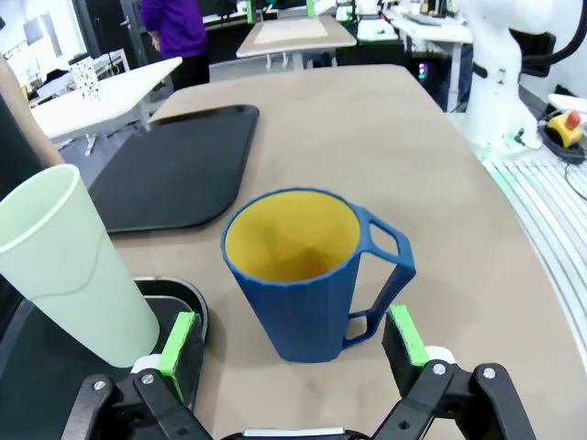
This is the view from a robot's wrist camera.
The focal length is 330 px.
Operator: How far does pixel (x=524, y=386) sit from pixel (x=54, y=168) (millimeters)?
Robot: Best guess: 388 mm.
Operator: What distance separates pixel (x=78, y=384) from the pale mint-green tumbler @ (x=74, y=266) (millimeters)? It may not be in the frame, in which case answer 'none'.
Robot: About 148 mm.
Operator: Which is farther away in this picture, pixel (x=47, y=57) or pixel (x=553, y=238)?
Robot: Pixel (x=47, y=57).
